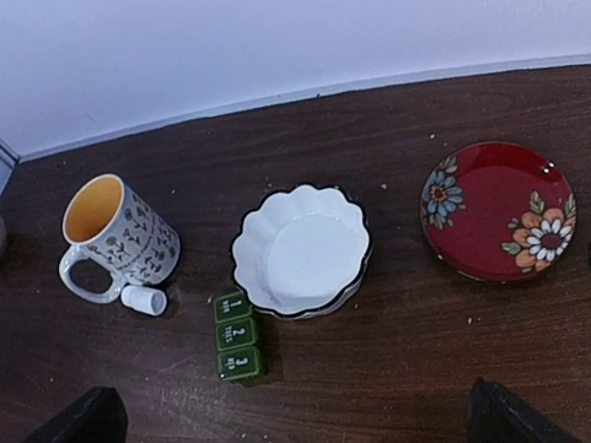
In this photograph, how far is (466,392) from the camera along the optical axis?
0.314 metres

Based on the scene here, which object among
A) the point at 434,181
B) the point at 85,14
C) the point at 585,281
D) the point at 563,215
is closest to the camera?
the point at 585,281

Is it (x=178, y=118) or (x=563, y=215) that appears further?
(x=178, y=118)

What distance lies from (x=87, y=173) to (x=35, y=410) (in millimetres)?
394

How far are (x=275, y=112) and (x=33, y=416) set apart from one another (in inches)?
21.00

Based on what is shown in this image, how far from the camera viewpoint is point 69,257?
1.291 feet

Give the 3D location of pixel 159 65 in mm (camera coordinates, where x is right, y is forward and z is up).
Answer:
(-203, 568, 230)

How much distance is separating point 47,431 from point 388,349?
1.066 ft

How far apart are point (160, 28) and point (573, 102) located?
0.550m

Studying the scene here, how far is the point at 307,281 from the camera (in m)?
0.407

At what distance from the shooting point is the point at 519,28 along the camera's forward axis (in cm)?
44.5

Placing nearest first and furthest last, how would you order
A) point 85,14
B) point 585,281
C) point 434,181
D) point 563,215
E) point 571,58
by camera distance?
point 585,281 < point 563,215 < point 434,181 < point 571,58 < point 85,14

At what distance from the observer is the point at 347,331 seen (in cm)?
37.7

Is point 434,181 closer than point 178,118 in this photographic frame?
Yes

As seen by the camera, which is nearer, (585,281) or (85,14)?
(585,281)

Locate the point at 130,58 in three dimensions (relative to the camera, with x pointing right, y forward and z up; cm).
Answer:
(-24.8, 55.9, 24.2)

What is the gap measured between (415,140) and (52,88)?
23.91 inches

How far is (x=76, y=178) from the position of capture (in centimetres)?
65.2

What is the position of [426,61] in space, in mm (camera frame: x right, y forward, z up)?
(180, 518, 214)

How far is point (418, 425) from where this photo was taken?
0.313m

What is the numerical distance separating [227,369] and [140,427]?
0.131 m

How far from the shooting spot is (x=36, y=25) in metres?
0.505

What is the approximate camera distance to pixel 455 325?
0.346 m
